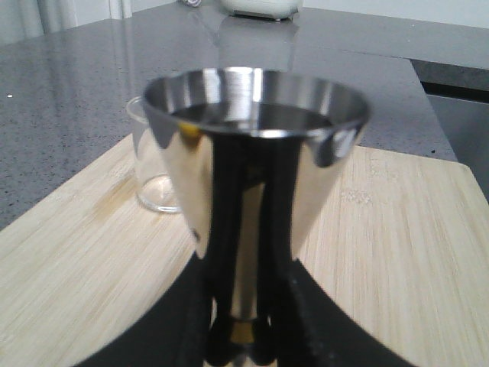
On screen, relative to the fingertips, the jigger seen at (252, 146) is higher.
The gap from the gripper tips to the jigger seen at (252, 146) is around 0.070 metres.
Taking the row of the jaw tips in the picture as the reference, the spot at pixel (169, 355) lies below it.
